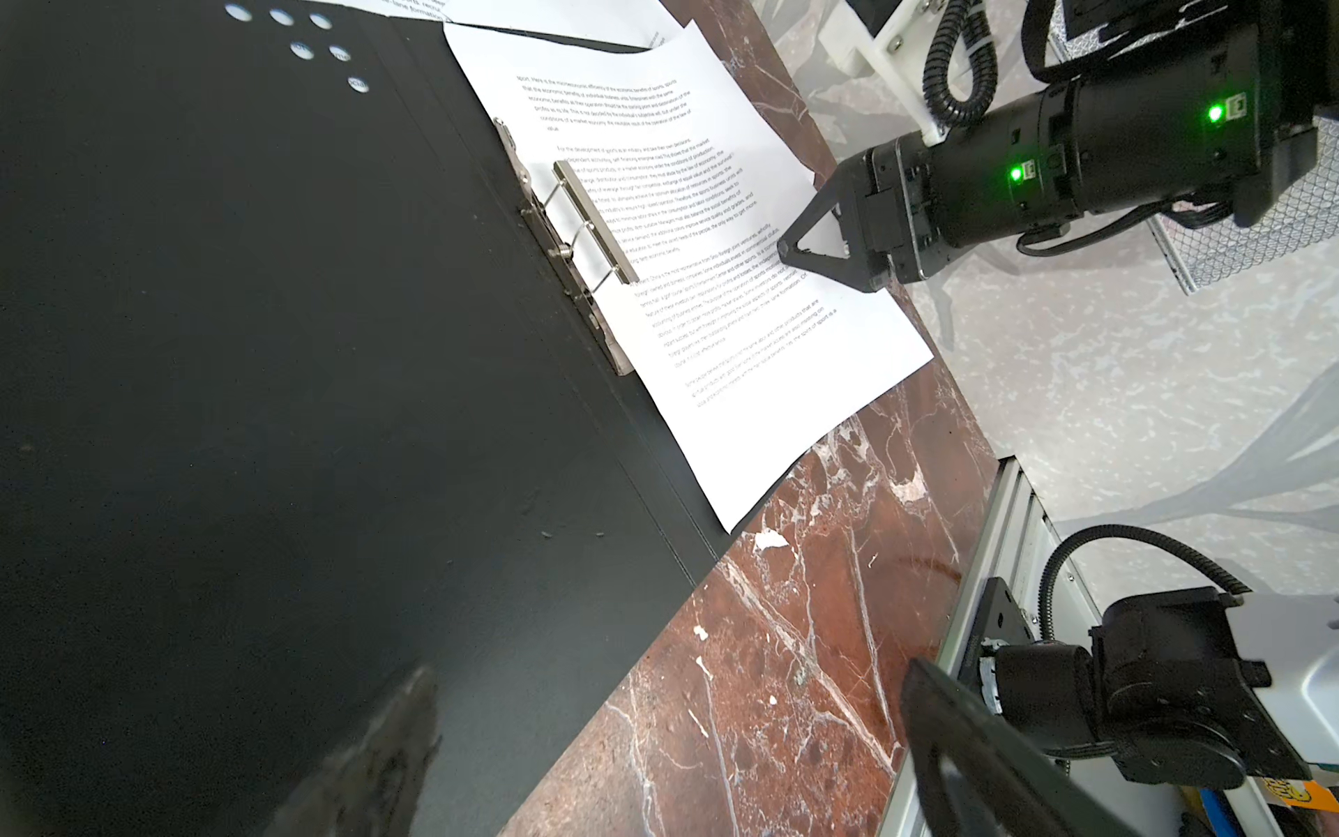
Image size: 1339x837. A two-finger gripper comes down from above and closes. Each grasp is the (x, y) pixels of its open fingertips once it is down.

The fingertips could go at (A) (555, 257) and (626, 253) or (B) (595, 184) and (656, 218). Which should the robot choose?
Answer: A

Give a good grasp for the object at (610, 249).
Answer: [[540, 165], [633, 310]]

